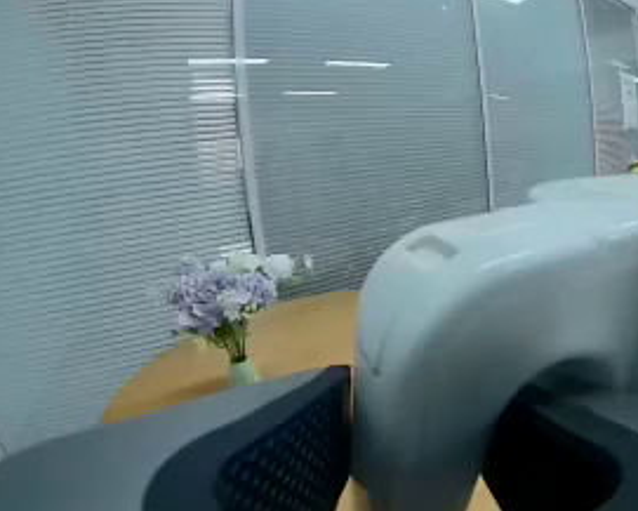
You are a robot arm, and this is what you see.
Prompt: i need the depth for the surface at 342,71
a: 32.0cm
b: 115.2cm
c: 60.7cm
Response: b

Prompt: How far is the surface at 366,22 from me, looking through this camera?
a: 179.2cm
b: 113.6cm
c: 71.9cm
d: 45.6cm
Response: b

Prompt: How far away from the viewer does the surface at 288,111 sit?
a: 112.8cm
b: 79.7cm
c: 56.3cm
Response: a

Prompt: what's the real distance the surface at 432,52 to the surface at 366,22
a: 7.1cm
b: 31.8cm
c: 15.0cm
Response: b

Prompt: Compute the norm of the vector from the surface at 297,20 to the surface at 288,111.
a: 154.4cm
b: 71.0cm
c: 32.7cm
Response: c

